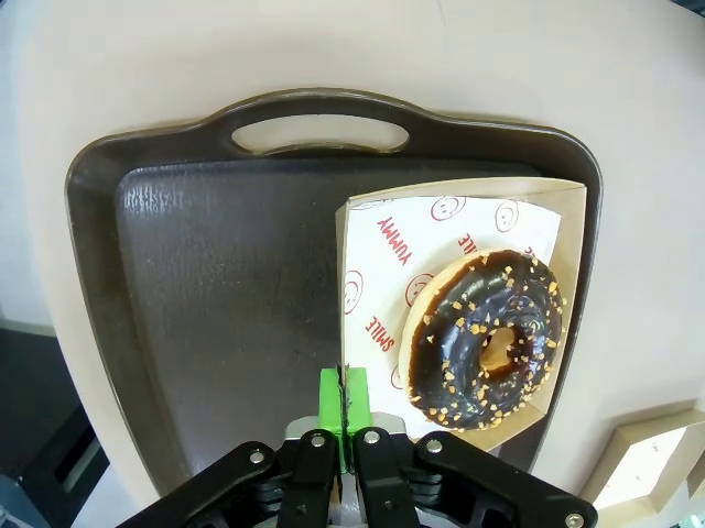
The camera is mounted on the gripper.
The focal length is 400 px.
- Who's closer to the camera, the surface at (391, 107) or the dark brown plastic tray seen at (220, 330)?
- The surface at (391, 107)
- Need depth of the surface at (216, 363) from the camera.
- 0.244 m
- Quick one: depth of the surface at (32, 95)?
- 0.184 m
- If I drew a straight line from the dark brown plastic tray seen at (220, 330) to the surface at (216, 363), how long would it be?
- 0.026 m
